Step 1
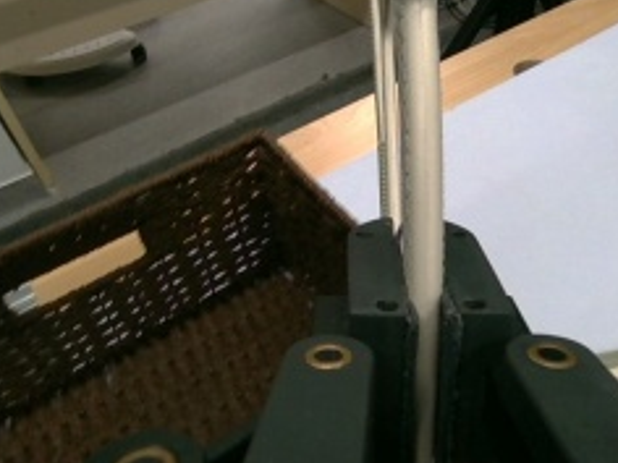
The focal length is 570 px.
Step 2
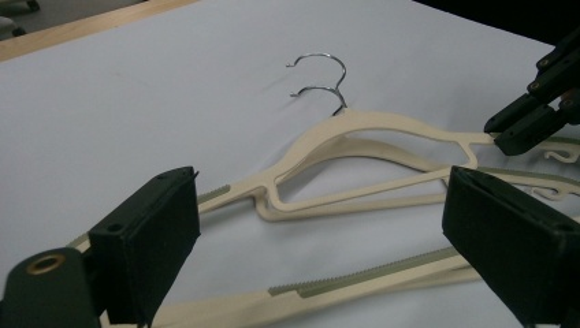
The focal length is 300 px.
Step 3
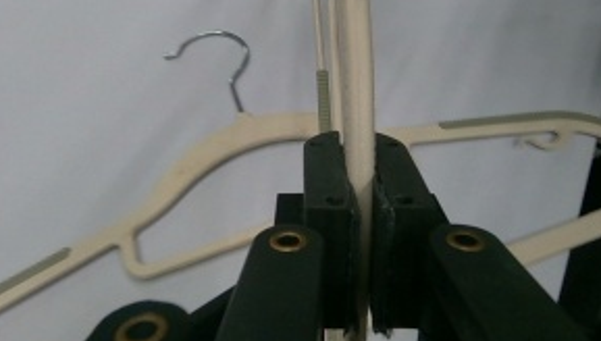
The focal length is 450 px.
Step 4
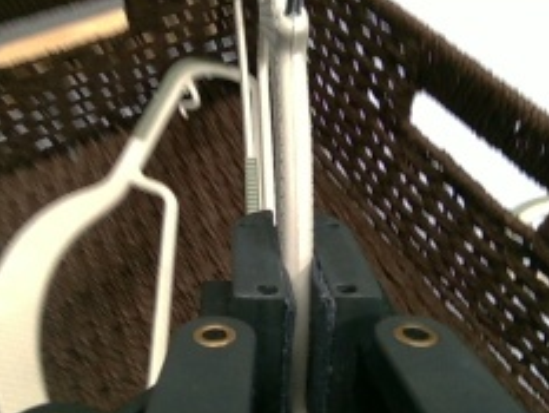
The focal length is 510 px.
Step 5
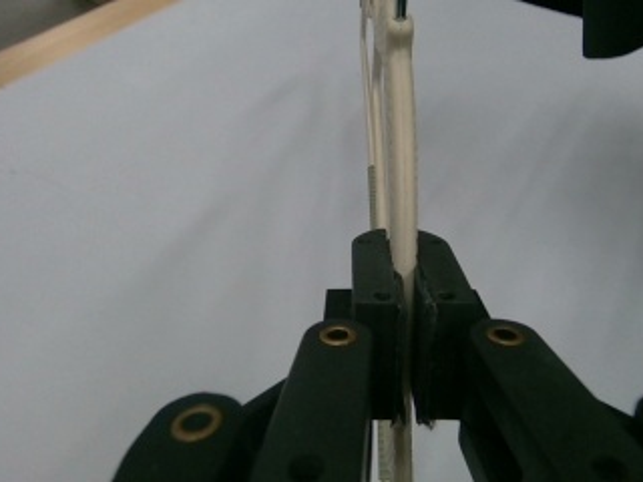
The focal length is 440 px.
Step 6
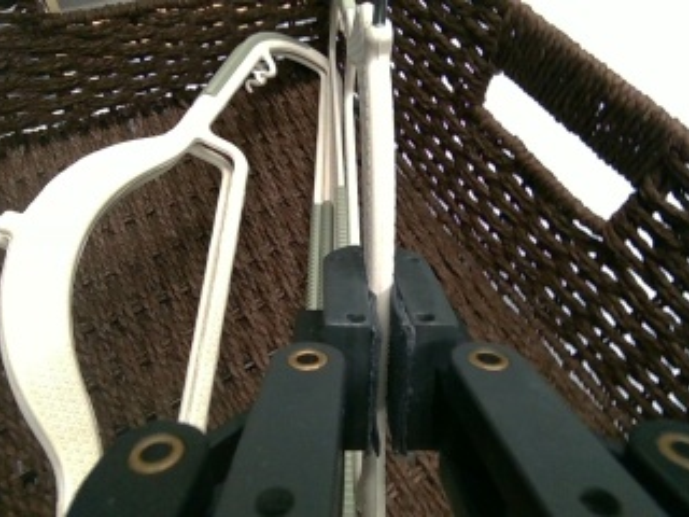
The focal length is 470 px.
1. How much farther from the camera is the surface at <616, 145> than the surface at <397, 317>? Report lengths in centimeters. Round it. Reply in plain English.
Something like 9 cm.
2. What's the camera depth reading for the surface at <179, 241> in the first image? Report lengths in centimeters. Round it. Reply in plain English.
I'd estimate 36 cm.
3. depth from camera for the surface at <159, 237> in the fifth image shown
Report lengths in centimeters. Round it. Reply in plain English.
Somewhere near 27 cm.
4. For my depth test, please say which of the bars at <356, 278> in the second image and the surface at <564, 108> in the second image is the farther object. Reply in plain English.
The surface at <564, 108> in the second image.
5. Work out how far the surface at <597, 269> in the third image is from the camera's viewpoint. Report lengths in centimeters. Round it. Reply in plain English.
It's roughly 24 cm from the lens.
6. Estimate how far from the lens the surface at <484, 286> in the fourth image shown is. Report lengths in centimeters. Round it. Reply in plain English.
Somewhere near 25 cm.
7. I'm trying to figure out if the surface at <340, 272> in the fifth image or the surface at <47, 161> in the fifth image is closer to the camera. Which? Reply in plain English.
That would be the surface at <340, 272> in the fifth image.
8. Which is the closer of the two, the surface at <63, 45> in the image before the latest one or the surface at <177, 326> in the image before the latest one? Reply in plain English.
The surface at <177, 326> in the image before the latest one, by the look of it.
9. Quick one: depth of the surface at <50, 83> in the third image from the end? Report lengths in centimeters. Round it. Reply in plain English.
I'd estimate 29 cm.
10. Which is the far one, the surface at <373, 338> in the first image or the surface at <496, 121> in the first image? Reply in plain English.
I think the surface at <496, 121> in the first image.
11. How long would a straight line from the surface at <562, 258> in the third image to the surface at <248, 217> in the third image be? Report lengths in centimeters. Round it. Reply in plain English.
About 15 cm apart.
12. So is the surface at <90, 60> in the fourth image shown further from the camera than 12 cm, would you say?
Yes.
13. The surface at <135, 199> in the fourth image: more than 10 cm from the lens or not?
Yes.
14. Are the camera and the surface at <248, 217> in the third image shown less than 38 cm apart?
Yes.
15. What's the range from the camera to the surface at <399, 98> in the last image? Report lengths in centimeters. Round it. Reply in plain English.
It's roughly 27 cm from the lens.
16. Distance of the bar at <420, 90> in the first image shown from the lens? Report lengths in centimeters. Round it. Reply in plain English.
Its depth is about 8 cm.
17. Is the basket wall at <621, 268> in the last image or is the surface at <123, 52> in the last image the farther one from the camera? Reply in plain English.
Looks like the surface at <123, 52> in the last image.
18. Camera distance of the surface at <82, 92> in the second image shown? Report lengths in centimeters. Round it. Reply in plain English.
The camera is 28 cm from the surface at <82, 92> in the second image shown.
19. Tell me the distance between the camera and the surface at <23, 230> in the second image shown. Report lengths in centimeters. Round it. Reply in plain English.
19 cm or so.
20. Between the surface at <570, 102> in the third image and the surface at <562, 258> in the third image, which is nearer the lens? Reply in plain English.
The surface at <562, 258> in the third image is closer.
